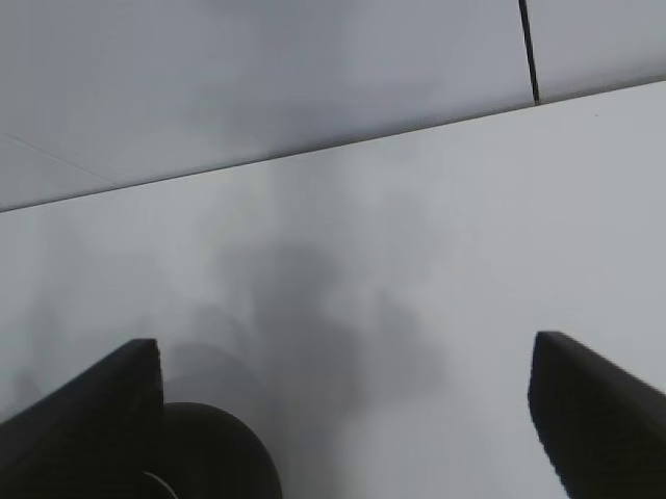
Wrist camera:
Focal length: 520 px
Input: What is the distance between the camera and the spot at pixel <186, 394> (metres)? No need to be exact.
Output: 0.43
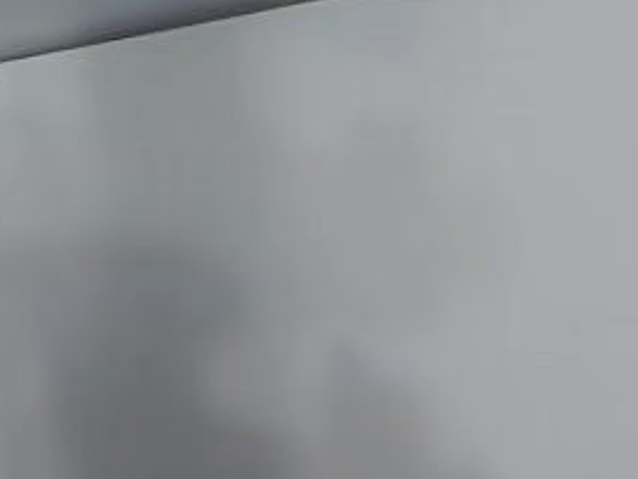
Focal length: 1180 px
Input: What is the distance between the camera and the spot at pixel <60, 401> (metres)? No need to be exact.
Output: 0.43
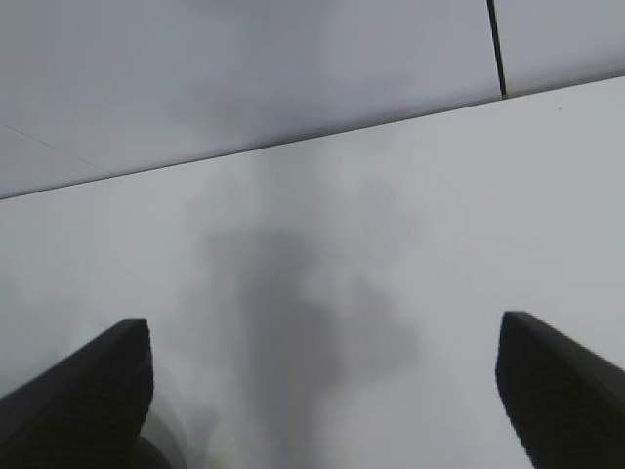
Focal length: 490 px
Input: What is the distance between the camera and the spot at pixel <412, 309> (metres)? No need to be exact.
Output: 0.38
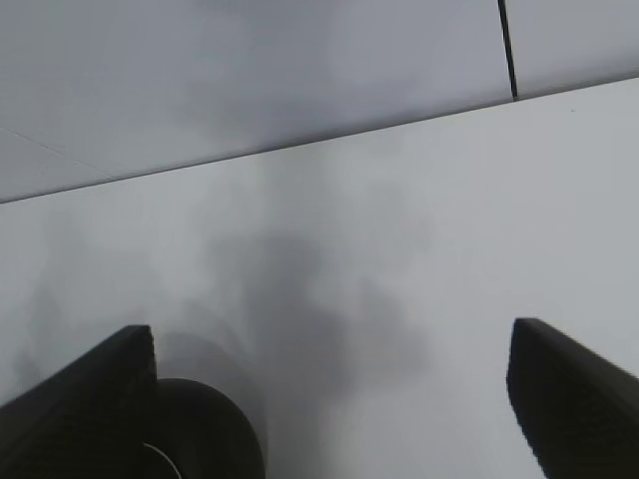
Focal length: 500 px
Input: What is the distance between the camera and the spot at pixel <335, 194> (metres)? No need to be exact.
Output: 0.45
